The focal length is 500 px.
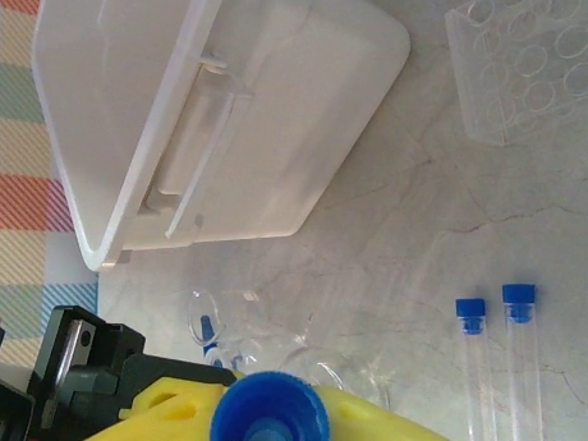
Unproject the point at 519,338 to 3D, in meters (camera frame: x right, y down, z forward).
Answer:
(0.123, 0.064, 0.282)

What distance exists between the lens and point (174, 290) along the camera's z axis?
1.945 feet

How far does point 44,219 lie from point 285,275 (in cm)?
53.7

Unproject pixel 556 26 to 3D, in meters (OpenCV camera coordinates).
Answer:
(0.138, -0.102, 0.275)

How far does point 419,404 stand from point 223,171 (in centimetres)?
19.5

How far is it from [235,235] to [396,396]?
15.9 cm

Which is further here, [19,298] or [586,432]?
[19,298]

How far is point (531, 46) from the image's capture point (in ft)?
0.94

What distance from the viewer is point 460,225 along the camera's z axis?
0.31 metres

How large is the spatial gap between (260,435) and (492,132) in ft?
0.89

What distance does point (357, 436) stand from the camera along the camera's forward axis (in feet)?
0.24

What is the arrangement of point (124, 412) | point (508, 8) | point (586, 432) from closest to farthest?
point (124, 412)
point (586, 432)
point (508, 8)

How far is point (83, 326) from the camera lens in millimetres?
185

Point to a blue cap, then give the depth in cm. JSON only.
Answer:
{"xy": [270, 437], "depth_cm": 7.2}

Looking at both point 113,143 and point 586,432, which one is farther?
point 113,143

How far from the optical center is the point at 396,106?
0.35m

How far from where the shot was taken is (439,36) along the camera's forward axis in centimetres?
33.2

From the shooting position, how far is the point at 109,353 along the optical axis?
194 mm
